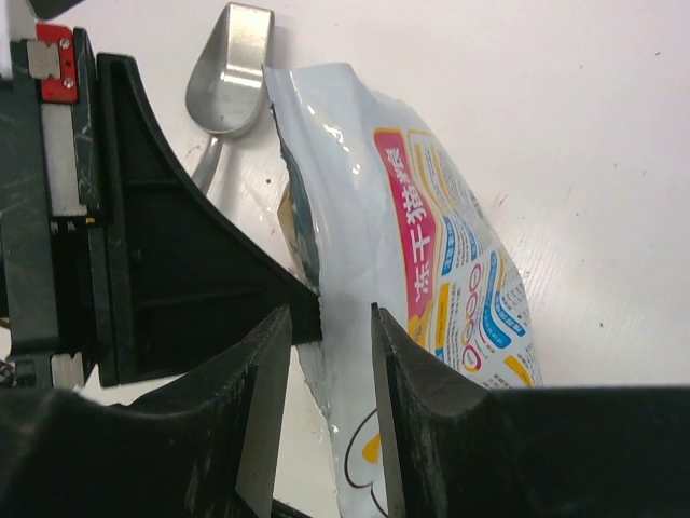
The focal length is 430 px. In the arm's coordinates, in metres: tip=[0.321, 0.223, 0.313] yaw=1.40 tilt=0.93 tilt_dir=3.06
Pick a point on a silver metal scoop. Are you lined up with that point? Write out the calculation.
Silver metal scoop: pixel (226, 92)
Going straight down, the gripper lands at: (342, 311)
Error right in the picture: about -0.163 m
Error up in the picture: about 0.226 m
Picture right, in the arm's axes = (cos(yaw), sin(yaw)) = (cos(1.40), sin(1.40)) = (0.170, 0.985)
Picture up, in the arm's axes = (-sin(yaw), cos(yaw)) = (-0.985, 0.170)
Move = error right * picture right + error up * picture up = -0.163 * (0.170, 0.985) + 0.226 * (-0.985, 0.170) = (-0.250, -0.122) m
New position = tip + move = (0.321, 0.223) + (-0.250, -0.122) = (0.071, 0.101) m
Distance to move = sqrt((-0.250)^2 + (-0.122)^2) = 0.278 m
Lined up (within 0.02 m)? 0.278 >= 0.02, so no
